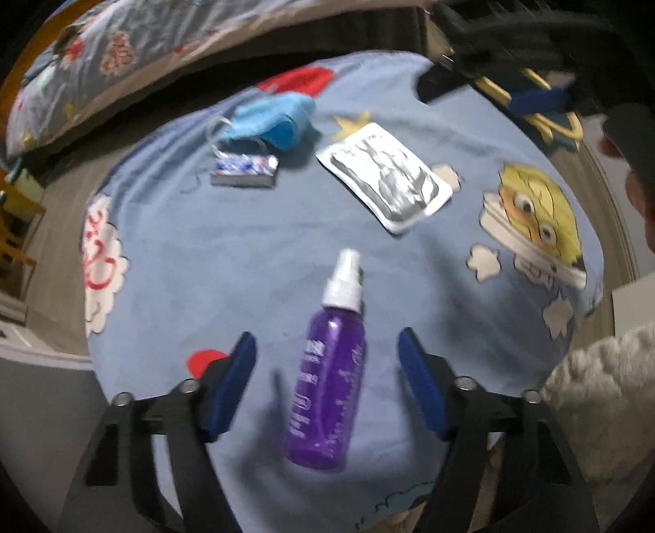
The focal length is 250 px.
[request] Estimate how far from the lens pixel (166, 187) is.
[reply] It's about 191 mm away.
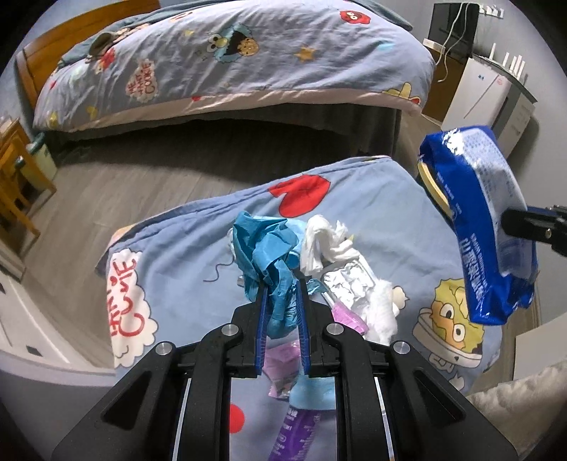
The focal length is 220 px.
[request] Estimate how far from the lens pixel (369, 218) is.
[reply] It's about 291 mm away.
